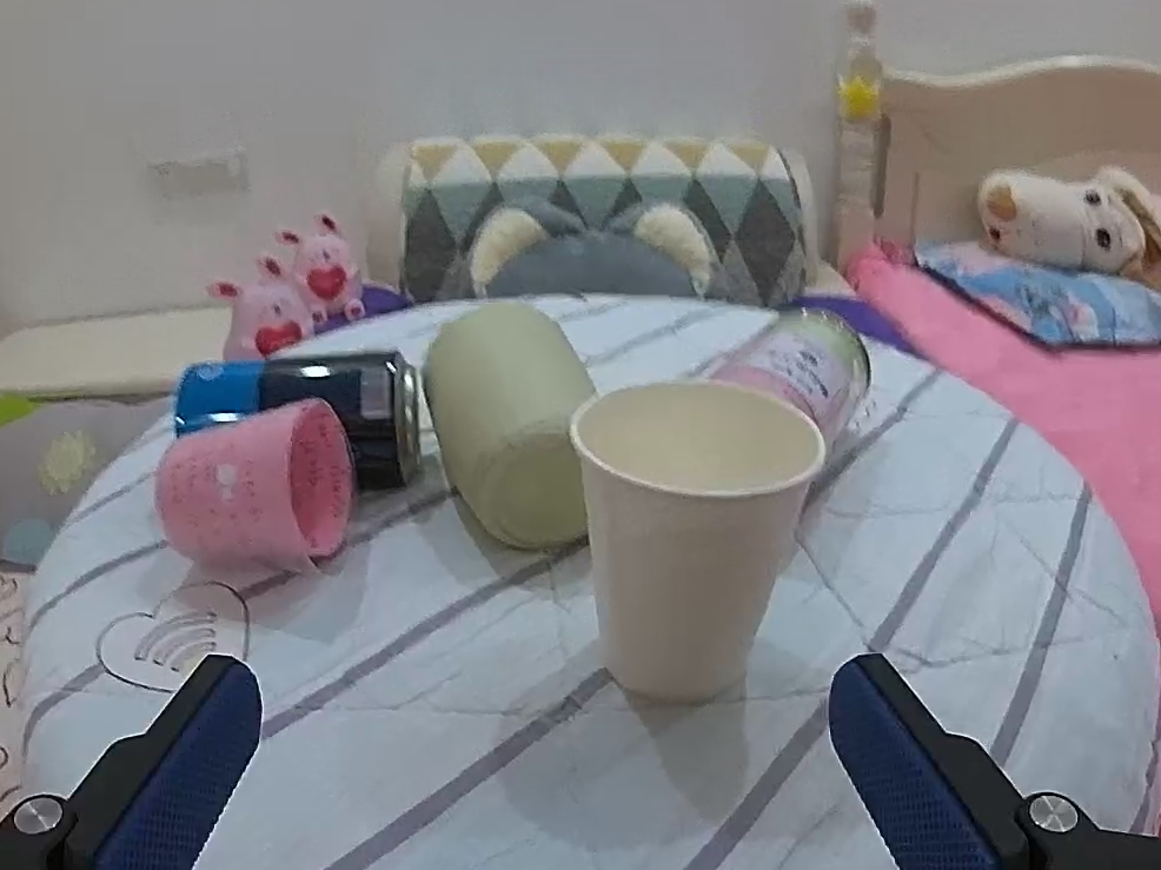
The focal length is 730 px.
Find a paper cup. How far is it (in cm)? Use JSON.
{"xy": [676, 497], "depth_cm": 17.7}
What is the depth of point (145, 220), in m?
1.340
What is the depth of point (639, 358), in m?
0.471
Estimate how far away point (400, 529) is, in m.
0.308
